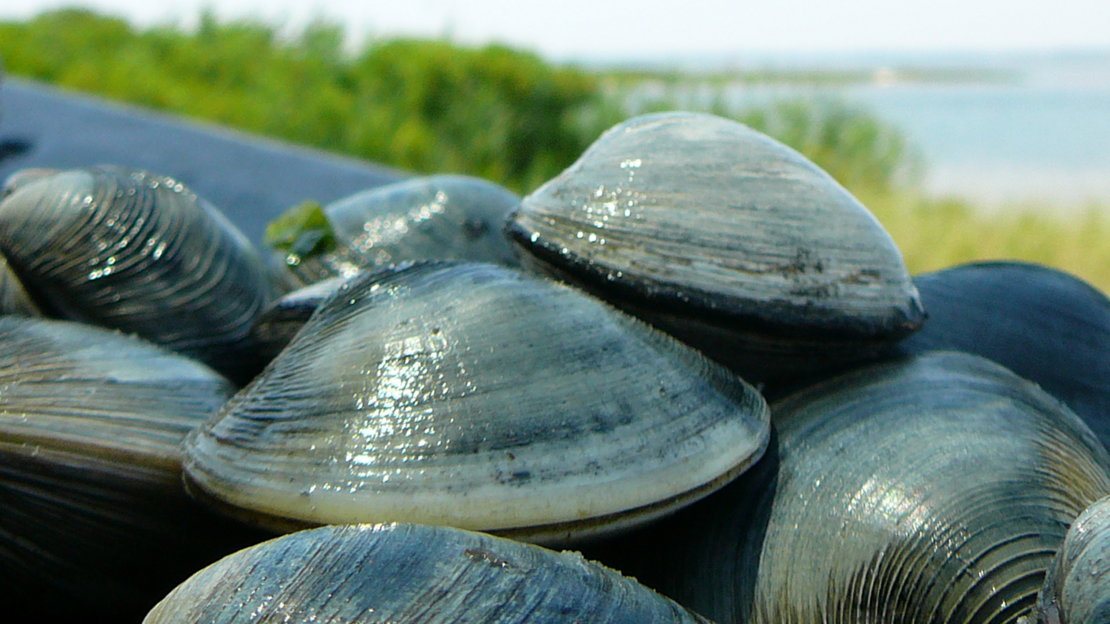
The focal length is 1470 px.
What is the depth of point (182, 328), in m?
0.29
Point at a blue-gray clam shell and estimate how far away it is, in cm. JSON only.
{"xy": [723, 245], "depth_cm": 24.5}
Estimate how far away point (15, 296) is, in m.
0.30
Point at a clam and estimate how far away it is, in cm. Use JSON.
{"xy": [475, 410], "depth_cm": 21.7}
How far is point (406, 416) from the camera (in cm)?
21.7
